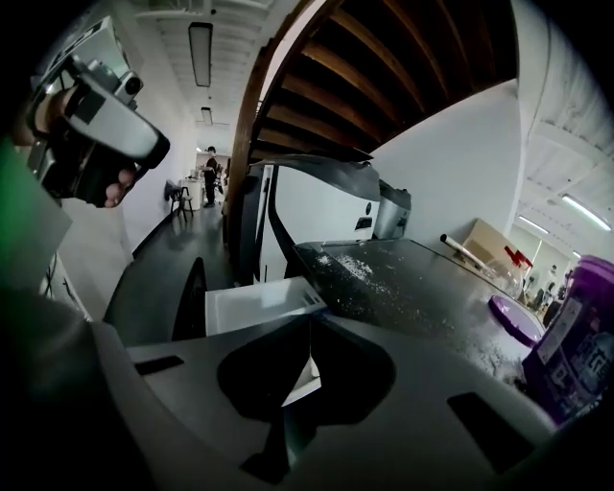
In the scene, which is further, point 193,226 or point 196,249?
point 193,226

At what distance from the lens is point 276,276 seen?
0.593 m

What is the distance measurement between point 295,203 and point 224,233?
152.3 cm

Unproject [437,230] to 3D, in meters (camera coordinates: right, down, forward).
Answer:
(1.125, -0.111, 1.039)

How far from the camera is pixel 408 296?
172mm

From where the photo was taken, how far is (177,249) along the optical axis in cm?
138.5

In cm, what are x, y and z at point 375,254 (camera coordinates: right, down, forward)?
(13.7, 2.4, 29.1)

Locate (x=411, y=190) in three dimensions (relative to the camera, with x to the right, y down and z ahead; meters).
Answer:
(0.966, -0.509, 1.189)

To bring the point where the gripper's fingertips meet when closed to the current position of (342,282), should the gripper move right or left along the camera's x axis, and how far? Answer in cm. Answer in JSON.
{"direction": "right", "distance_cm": 4.7}

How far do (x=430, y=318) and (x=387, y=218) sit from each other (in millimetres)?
948

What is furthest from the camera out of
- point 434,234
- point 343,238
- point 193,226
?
point 193,226

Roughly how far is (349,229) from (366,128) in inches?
50.67

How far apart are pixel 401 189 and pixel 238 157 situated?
1573 millimetres

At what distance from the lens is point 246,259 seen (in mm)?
792

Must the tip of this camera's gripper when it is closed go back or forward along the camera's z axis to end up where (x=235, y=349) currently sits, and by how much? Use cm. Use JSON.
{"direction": "back", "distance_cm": 5.6}

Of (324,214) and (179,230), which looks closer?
(324,214)

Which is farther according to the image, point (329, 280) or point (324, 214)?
point (324, 214)

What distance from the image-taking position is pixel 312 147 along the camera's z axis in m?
1.414

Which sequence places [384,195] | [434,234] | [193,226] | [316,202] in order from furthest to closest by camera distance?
[193,226]
[434,234]
[384,195]
[316,202]

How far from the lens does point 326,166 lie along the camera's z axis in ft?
1.454

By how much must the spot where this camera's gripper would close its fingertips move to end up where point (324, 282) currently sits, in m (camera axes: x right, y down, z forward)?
(0.024, -0.005, 0.067)

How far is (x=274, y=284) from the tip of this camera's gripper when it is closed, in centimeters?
12.6

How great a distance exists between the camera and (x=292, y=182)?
0.477 m

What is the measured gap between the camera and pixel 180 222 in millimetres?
2115

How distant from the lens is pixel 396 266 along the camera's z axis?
260mm

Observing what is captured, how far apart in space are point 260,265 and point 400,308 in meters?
0.628

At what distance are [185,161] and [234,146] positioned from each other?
10.896 feet
